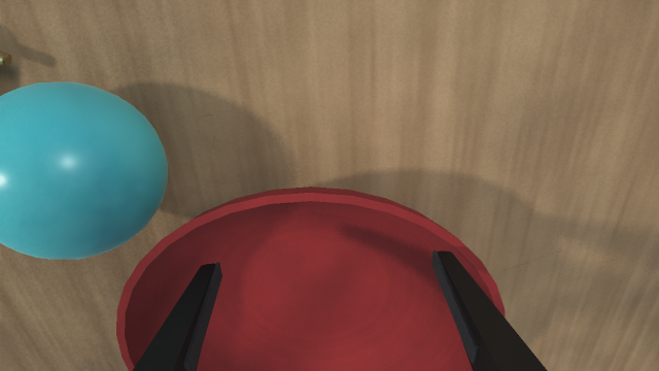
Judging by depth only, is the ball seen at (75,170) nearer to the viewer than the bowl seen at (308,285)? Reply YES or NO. YES
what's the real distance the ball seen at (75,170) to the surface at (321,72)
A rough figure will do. 8 centimeters
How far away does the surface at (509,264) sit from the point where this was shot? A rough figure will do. 19 centimeters
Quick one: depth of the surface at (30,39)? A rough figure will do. 14 centimeters
